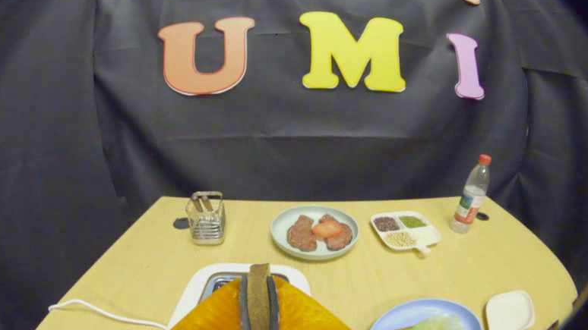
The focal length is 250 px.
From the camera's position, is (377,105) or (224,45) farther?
(377,105)

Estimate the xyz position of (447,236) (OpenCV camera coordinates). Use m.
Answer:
(0.416, 0.210, 0.531)

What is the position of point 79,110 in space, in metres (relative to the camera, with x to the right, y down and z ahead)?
(-0.652, -0.206, 0.514)

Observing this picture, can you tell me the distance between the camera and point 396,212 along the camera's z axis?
66.7cm

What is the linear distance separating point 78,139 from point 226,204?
1.755ft

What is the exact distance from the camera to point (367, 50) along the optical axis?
70.3 cm

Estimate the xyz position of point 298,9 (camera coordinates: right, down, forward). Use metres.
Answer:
(0.034, -0.584, 0.642)

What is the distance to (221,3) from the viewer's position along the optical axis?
60.8cm

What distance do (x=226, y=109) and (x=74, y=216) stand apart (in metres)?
0.630

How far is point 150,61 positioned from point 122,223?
67.1 centimetres

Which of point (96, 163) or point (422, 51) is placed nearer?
point (96, 163)

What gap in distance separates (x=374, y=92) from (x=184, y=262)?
30.57 inches

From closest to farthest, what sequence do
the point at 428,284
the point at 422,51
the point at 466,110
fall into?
the point at 428,284, the point at 422,51, the point at 466,110

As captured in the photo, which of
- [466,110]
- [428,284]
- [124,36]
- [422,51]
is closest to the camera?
[428,284]

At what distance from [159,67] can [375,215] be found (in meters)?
0.839

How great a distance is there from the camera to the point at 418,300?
0.292 m

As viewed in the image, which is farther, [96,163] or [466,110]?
[466,110]

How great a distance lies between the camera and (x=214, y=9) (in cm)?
61.2

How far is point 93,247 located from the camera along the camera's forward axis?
0.554 m

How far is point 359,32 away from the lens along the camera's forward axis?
2.231ft

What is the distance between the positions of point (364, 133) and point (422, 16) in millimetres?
612

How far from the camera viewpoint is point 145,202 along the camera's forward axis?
0.774 meters

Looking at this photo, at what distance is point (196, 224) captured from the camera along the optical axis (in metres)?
0.482
